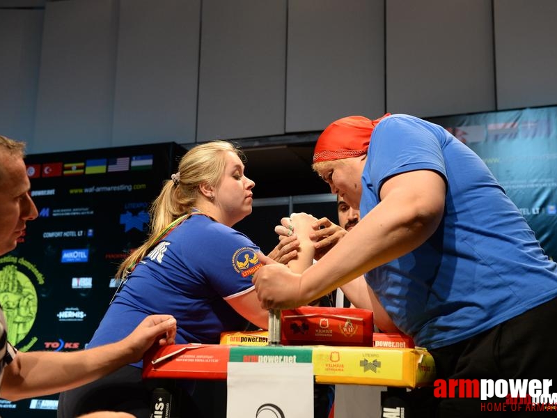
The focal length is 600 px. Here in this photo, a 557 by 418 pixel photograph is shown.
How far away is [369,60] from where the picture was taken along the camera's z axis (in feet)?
14.9

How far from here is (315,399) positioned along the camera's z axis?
4.58 ft

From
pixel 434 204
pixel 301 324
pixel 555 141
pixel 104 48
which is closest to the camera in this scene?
pixel 434 204

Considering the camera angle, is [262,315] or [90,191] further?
[90,191]

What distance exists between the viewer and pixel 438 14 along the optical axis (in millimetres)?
4401

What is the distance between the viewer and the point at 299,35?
4.75 meters

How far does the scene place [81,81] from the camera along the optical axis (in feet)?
17.6

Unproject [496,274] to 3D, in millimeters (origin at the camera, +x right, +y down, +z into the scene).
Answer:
(400, 119, 1086)

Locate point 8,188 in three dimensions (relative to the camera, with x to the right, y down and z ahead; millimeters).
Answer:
(-503, -38, 1122)

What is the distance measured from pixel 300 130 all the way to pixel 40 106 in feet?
8.18

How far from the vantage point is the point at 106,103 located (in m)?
5.30

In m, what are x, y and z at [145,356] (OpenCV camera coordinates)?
(-0.30, 0.33, 1.33)

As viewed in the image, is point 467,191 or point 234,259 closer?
point 467,191

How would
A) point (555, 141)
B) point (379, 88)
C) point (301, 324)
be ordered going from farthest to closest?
point (379, 88) > point (555, 141) > point (301, 324)

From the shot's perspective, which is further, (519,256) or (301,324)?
(301,324)

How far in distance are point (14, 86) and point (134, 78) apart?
1270mm

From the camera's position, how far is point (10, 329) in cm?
474

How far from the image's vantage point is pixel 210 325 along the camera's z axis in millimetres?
1634

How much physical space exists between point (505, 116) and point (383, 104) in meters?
0.90

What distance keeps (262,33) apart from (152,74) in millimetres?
1017

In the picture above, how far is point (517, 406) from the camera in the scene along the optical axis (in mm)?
1020

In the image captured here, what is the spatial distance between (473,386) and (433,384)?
7 cm

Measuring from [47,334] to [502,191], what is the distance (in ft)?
13.8
